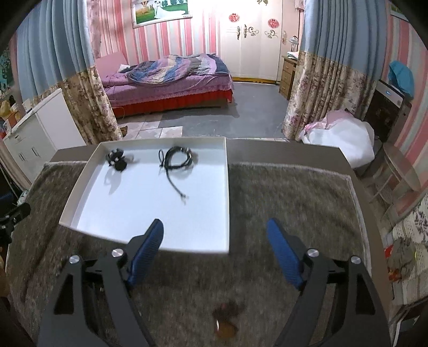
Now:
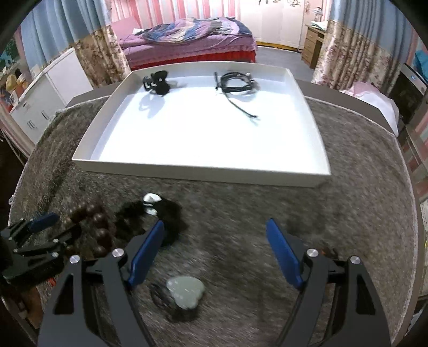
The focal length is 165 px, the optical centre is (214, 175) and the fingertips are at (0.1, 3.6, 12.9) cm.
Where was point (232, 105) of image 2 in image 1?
[170, 184]
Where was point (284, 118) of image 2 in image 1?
[211, 194]
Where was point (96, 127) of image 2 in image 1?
[75, 195]
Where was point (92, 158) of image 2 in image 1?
[72, 224]
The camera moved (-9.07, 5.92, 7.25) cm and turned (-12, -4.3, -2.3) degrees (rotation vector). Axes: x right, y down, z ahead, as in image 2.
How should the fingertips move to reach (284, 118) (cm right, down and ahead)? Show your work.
Same point in image 1: (211, 194)
Lens distortion: too large to triangulate
Depth by eye ≈ 22.7 cm
Right of the camera ≈ 10.9 cm
Down from the camera ≈ -8.9 cm
Offset = (right, down, depth) - fingertips = (10.9, -8.9, 22.7) - (0.1, 3.6, 12.9) = (10.8, -12.5, 9.8) cm
Would the fingertips close on that exact spot? no
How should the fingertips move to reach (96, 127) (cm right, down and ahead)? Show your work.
Same point in image 1: (75, 195)
Lens distortion: too large to triangulate
Depth by eye ≈ 21.6 cm
Right of the camera ≈ -19.7 cm
Down from the camera ≈ -8.1 cm
Offset = (right, down, depth) - fingertips = (-19.7, -8.1, 21.6) - (0.1, 3.6, 12.9) = (-19.8, -11.7, 8.7) cm
Would the fingertips close on that exact spot? no
